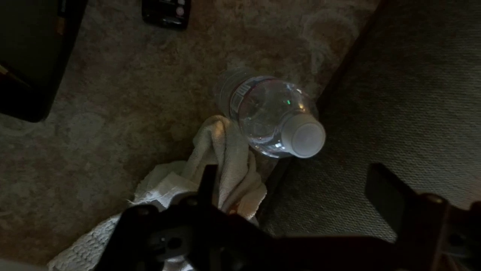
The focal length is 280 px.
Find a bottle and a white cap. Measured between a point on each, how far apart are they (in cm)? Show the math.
Bottle: at (269, 107), depth ≈ 20.7 cm
White cap: at (303, 134), depth ≈ 18.3 cm
Offset in the image plane ≈ 2.8 cm
Depth offset = 20.7 − 18.3 = 2.4 cm
Total distance = √(offset in the image plane² + depth offset²) = √(2.8² + 2.4²) = 3.7 cm
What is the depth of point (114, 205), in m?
0.362
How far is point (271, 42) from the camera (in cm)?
35.1
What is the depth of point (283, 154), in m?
0.211
